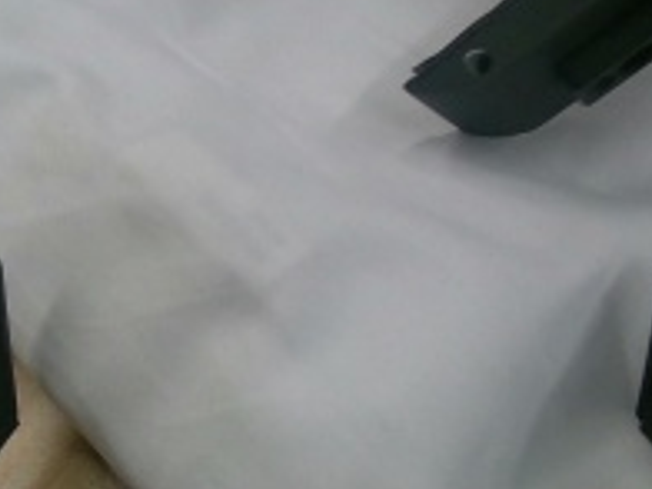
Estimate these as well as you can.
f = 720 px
Query: How far is the white cloth at pixel (x=340, y=267) from where the picture was taken? (Unit: m) Just the number. Answer "none" if you can't see it.
Result: 0.104
Query: Need depth of the point at (x=497, y=141) from the camera. (Unit: m) Just the number.
Result: 0.126
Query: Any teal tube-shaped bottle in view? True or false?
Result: False
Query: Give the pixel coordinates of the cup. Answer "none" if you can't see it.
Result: none
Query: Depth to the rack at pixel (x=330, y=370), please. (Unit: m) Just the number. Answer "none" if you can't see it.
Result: none
